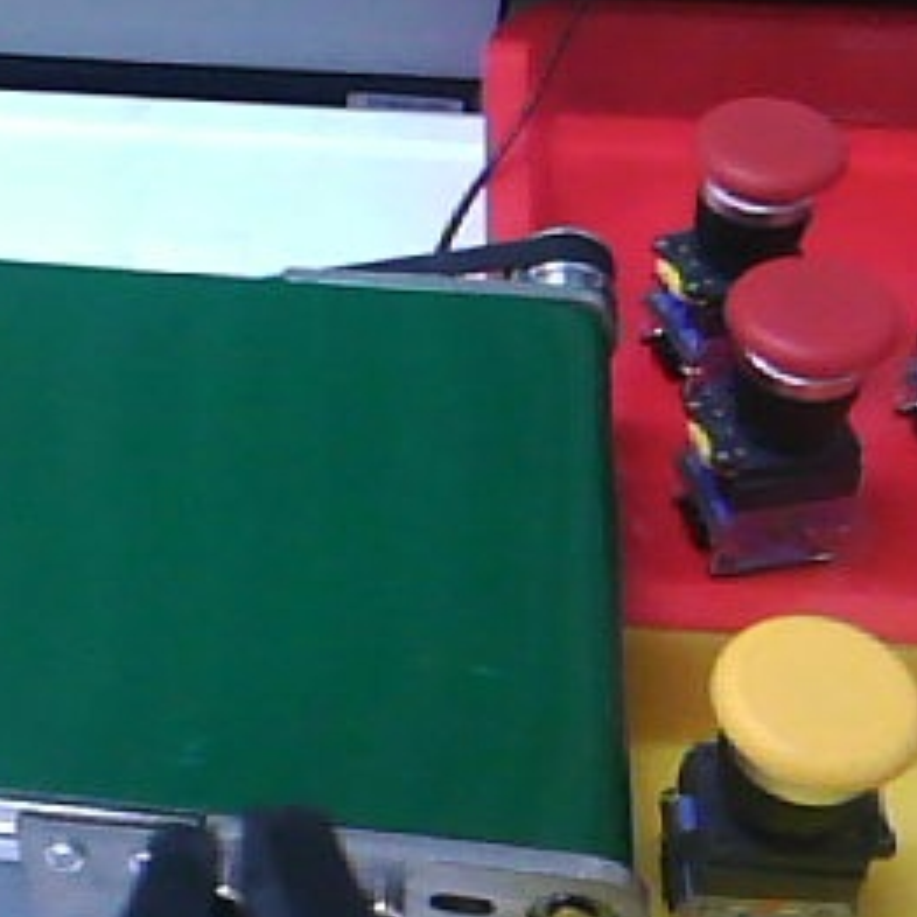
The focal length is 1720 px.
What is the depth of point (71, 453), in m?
0.372
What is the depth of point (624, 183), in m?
0.540
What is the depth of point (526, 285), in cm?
40.7
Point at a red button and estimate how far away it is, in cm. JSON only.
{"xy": [768, 148], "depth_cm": 42.6}
